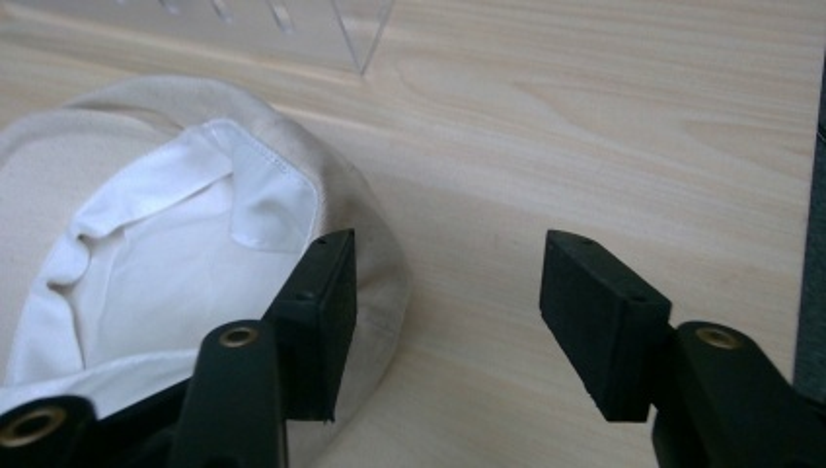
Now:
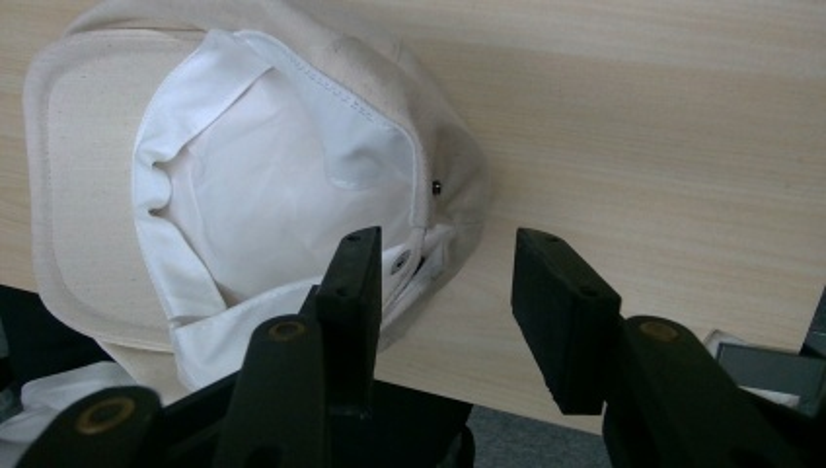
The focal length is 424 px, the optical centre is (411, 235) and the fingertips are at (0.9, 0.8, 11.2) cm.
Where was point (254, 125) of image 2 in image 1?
[198, 219]
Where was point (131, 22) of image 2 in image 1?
[120, 110]
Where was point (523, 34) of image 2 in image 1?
[466, 182]
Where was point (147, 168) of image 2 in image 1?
[70, 240]
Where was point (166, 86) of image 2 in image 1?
[128, 170]
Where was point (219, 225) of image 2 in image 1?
[119, 311]
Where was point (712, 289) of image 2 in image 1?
out of view
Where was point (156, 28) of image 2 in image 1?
[140, 118]
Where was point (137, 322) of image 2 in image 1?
out of view
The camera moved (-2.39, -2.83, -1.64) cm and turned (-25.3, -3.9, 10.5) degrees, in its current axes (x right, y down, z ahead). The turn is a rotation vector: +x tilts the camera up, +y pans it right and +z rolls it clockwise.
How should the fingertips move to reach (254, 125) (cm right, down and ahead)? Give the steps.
Same point in image 1: (198, 219)
Lens distortion: small
Without the rotation = (198, 219) rotated by (25.3, 3.9, -10.5) degrees = (197, 62)
Shift in y = 62 − 125 = -63 px
Pixels from centre = 62 − 235 = -173 px
Depth = (focal length × move down − pixels from centre × move ahead) / shift = (424 × (-2.83) − (-173) × (-1.64)) / (-63) = (-1199.92 − 283.72) / (-63) = -1483.64 / (-63) = 23.5 cm
Right of the camera = (x − centre x) × depth / focal length = (254 − 411) × 23.5 / 424 = -8.7 cm
Down from the camera = (y − centre y) × depth / focal length = (125 − 235) × 23.5 / 424 = -6.1 cm
Offset = (right, down, depth) − fingertips = (-8.7, -6.1, 23.5) − (0.9, 0.8, 11.2) = (-9.6, -6.9, 12.3) cm
Would closing now pinch that exact spot? no
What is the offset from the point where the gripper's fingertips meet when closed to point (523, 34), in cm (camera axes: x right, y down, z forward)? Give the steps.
Same point in image 1: (466, 182)
Lens distortion: small
Without the rotation = (466, 182) rotated by (25.3, 3.9, -10.5) degrees = (477, -50)
Shift in y = -50 − 34 = -84 px
Pixels from centre = -50 − 235 = -285 px
Depth = (focal length × move down − pixels from centre × move ahead) / shift = (424 × (-2.83) − (-285) × (-1.64)) / (-84) = (-1199.92 − 467.4) / (-84) = -1667.32 / (-84) = 19.8 cm
Right of the camera = (x − centre x) × depth / focal length = (523 − 411) × 19.8 / 424 = 5.2 cm
Down from the camera = (y − centre y) × depth / focal length = (34 − 235) × 19.8 / 424 = -9.4 cm
Offset = (right, down, depth) − fingertips = (5.2, -9.4, 19.8) − (0.9, 0.8, 11.2) = (4.3, -10.2, 8.6) cm
Would closing now pinch that exact spot? no
